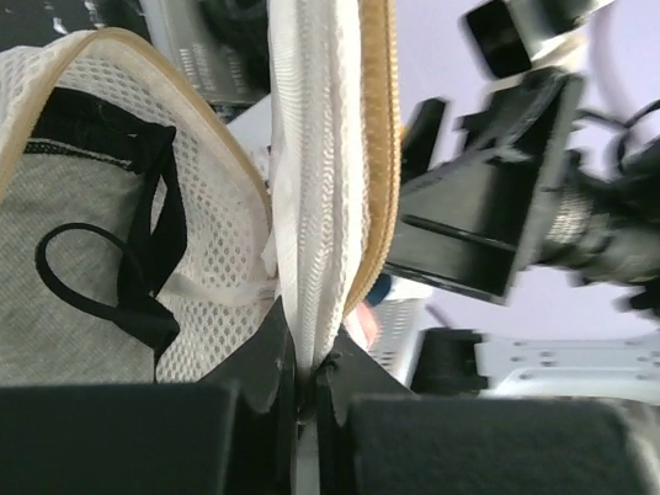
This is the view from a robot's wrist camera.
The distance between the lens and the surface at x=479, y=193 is 20.4 cm.
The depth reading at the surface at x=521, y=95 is 20.9 cm.
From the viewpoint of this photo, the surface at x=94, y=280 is 22.4 cm away.
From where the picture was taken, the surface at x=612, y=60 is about 59.7 cm away.
